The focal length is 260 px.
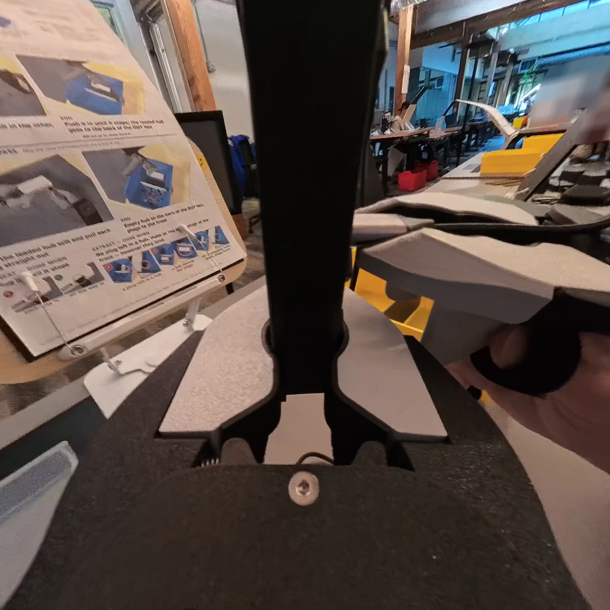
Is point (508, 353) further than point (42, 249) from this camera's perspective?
No

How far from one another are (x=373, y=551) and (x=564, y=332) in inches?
3.75

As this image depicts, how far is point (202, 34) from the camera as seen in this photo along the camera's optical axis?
3975mm

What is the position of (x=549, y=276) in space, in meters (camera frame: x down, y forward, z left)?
(-0.008, 0.077, -0.072)

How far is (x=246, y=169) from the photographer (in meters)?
3.183

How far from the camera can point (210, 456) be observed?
2.50 inches

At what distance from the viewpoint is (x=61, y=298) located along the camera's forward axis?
292mm

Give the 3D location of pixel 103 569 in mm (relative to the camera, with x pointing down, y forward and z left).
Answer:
(40, 40, 30)

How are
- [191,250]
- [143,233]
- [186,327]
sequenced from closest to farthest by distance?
[143,233] → [191,250] → [186,327]

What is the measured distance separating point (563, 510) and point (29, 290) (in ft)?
1.850

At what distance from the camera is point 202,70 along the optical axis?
7.855 ft

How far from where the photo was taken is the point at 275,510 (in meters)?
0.047

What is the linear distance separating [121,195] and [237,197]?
0.660m

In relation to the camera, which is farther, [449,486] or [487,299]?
[487,299]

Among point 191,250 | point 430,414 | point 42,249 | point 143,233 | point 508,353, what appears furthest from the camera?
point 191,250

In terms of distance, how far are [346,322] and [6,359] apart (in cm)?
35.7

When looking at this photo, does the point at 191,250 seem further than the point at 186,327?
No

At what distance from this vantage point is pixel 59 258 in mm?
293

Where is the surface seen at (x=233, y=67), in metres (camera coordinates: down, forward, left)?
(-4.019, 4.409, 1.197)

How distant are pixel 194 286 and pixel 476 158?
2.710 metres

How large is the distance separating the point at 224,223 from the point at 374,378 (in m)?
0.415

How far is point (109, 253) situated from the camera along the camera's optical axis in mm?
324

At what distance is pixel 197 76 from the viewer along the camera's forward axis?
236.6 centimetres
